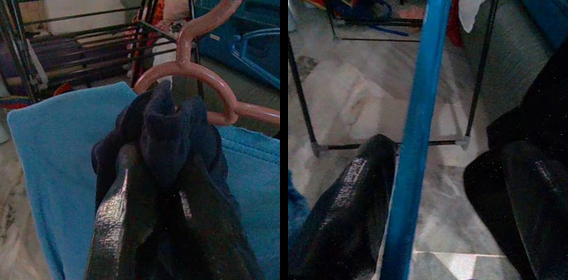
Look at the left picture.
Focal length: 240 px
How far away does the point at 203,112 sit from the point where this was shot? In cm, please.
9.0 centimeters
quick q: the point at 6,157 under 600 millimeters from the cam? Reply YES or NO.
NO
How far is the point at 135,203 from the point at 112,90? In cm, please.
9.3 centimeters
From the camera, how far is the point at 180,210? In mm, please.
63 millimeters
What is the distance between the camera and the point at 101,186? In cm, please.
9.7 centimeters
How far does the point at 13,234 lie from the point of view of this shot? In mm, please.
799 millimeters
